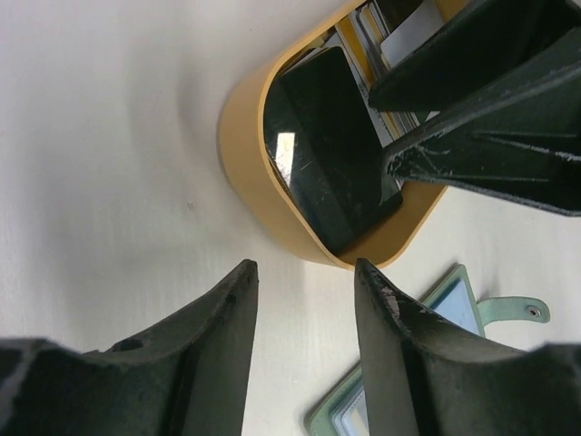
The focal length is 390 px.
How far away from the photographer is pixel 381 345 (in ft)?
0.278

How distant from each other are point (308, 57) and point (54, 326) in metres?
0.146

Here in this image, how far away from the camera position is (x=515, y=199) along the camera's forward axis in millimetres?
149

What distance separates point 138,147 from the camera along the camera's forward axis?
159 mm

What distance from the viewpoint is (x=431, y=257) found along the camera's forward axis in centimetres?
26.2

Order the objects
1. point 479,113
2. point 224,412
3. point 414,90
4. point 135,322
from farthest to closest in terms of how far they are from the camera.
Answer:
point 414,90, point 135,322, point 479,113, point 224,412

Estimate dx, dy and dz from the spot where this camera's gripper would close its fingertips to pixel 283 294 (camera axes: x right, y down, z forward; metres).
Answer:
(-0.009, 0.019, 0.047)

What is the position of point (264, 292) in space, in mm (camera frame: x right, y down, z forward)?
(-12, 36, 190)

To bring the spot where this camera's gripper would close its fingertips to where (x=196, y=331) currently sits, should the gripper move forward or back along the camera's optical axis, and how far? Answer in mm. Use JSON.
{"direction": "back", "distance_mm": 67}

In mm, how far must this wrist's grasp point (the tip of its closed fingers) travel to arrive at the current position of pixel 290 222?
19

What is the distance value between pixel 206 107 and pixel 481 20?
0.122 meters

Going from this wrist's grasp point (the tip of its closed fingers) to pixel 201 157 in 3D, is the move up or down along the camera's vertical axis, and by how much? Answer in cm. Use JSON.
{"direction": "up", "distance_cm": 4.5}

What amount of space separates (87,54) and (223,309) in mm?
115

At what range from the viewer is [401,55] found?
0.204m

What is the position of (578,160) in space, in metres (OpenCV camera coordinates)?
(0.104, -0.021, 0.135)

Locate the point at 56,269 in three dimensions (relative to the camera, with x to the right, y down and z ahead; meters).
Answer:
(-0.083, 0.018, 0.144)

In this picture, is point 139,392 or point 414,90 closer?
point 139,392

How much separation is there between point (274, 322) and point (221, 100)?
0.353 ft

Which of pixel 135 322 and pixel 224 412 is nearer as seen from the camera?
pixel 224 412

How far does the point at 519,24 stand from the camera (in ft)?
0.520

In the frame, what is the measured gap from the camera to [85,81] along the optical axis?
14.9 cm

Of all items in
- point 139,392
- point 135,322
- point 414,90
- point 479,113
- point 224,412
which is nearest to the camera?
point 139,392

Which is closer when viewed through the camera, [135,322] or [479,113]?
[479,113]

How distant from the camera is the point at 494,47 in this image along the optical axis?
6.50 inches

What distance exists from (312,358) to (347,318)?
30mm

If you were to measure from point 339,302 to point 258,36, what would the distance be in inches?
5.63

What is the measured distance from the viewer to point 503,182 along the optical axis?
0.499ft
